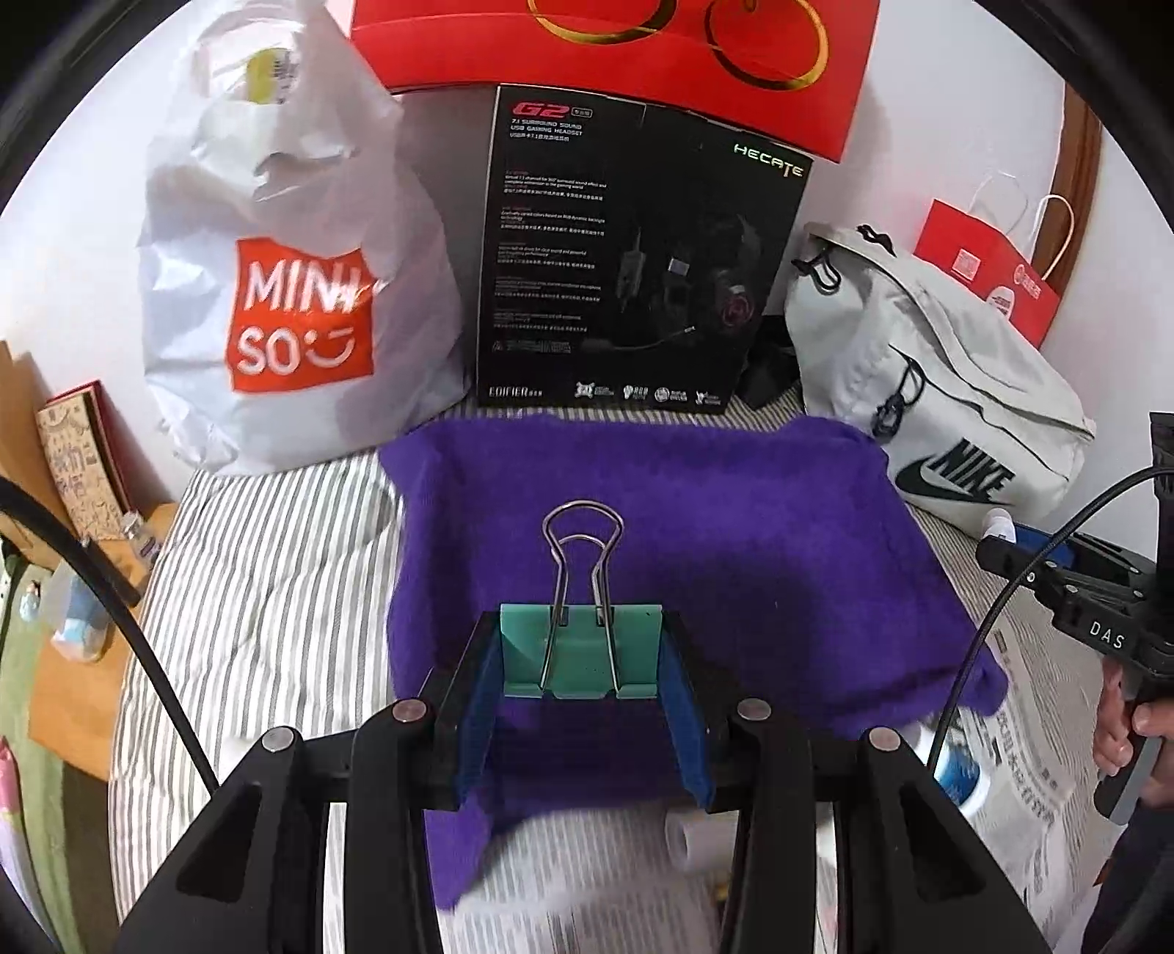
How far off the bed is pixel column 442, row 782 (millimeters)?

Its height is 127 millimetres.

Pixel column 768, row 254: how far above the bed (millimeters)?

It's 149 millimetres up.

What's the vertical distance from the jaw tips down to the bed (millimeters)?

I'd estimate 85 millimetres.

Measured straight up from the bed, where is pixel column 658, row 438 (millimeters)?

Its height is 32 millimetres.

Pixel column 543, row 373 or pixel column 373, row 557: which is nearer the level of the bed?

It's pixel column 373, row 557.

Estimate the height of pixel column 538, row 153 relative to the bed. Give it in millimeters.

It's 190 millimetres up.

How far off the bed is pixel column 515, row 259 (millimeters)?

It's 119 millimetres up.

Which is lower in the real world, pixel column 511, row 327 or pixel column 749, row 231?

It's pixel column 511, row 327.

